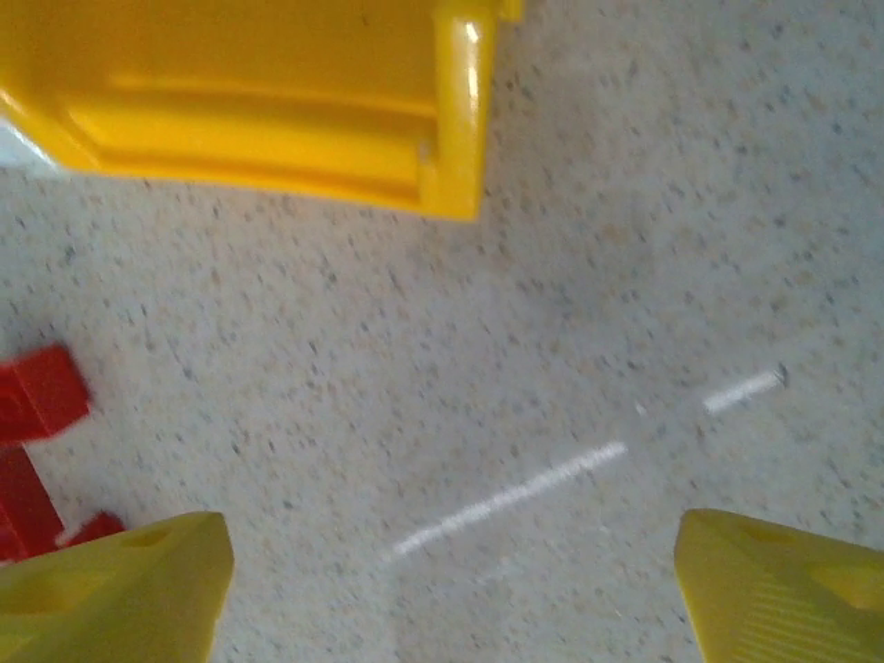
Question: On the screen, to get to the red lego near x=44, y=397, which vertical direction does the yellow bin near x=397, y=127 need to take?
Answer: Down

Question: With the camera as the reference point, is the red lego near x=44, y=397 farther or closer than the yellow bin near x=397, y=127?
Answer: Farther

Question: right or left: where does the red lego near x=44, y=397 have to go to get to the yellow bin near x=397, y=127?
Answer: Right

